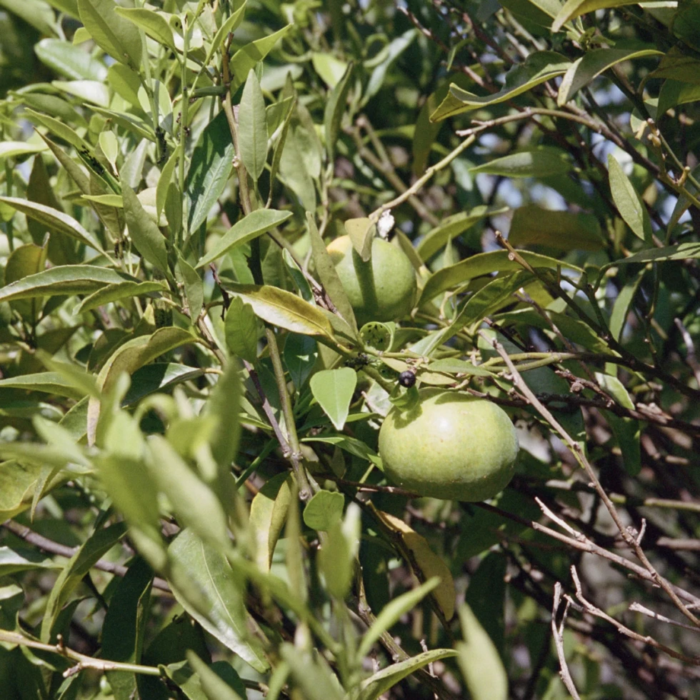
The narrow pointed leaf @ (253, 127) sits 0.52 meters from the camera.
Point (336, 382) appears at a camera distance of 0.50 meters.
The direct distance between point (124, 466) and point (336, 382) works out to 0.17 meters.
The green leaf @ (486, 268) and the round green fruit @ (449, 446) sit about 0.12 meters from each other.
